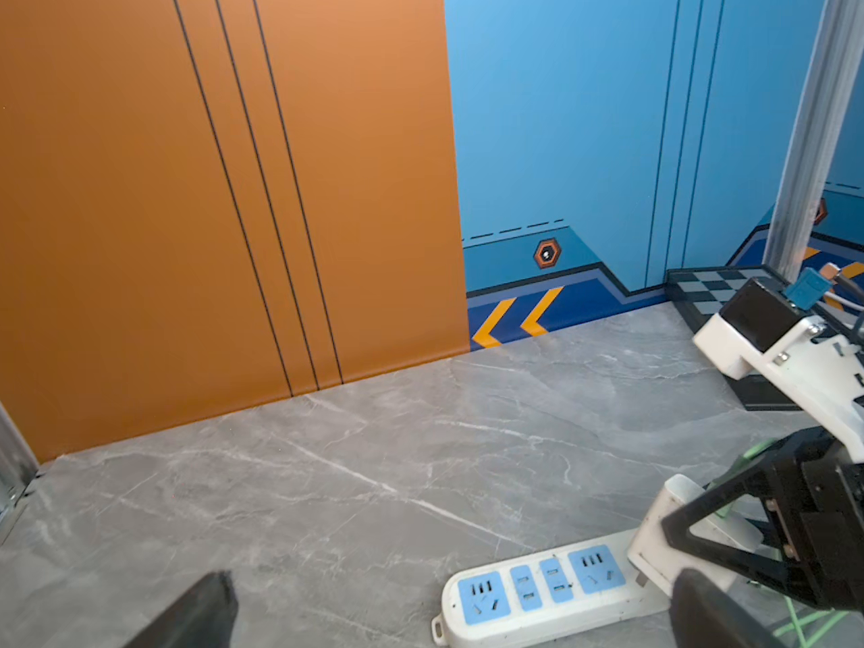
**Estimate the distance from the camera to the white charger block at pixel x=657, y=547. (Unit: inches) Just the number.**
11.2

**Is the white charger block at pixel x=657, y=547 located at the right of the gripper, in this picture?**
yep

